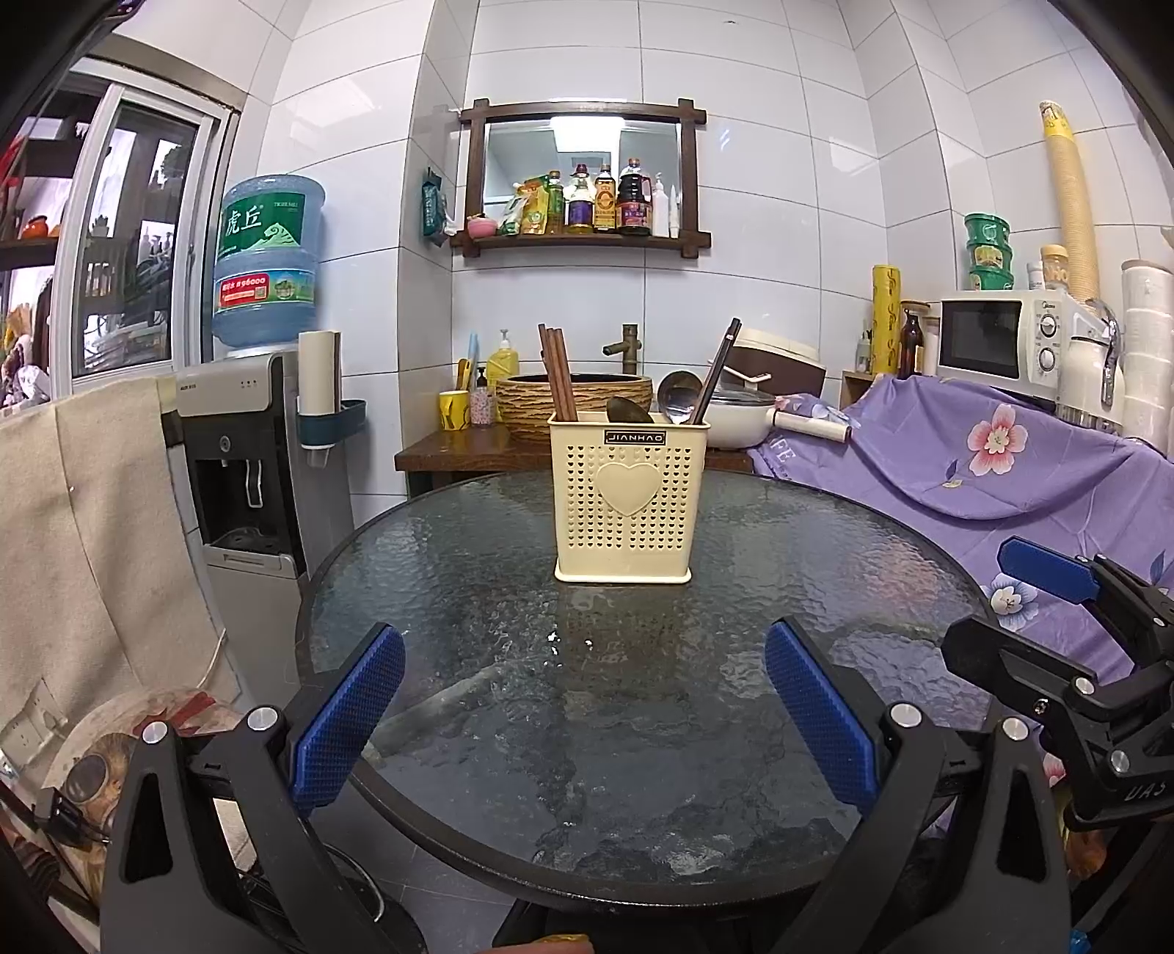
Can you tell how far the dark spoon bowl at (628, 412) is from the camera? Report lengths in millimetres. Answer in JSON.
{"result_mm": 380}
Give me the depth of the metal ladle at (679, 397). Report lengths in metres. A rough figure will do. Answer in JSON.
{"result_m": 0.43}
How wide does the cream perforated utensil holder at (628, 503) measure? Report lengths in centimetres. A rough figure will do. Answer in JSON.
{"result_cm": 13}
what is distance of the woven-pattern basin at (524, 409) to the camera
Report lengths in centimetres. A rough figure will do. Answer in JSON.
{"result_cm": 98}
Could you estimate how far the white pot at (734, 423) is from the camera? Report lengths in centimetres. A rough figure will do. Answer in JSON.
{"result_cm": 93}
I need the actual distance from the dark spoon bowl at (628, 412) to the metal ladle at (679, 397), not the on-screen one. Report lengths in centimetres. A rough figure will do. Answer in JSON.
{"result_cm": 8}
